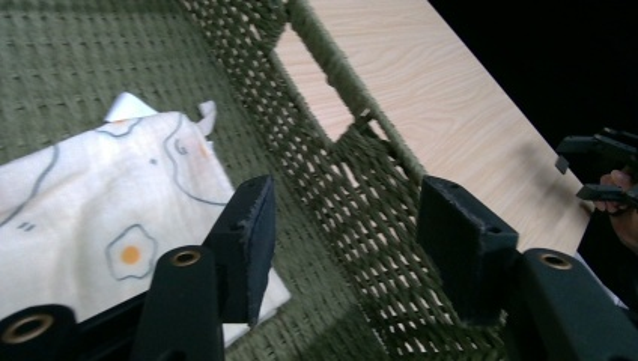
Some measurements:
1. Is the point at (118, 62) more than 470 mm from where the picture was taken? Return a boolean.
false
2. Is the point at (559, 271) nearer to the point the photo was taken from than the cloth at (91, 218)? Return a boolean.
true
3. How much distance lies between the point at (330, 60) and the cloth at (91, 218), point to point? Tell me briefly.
About 157 mm apart.
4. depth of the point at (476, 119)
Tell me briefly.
About 485 mm.
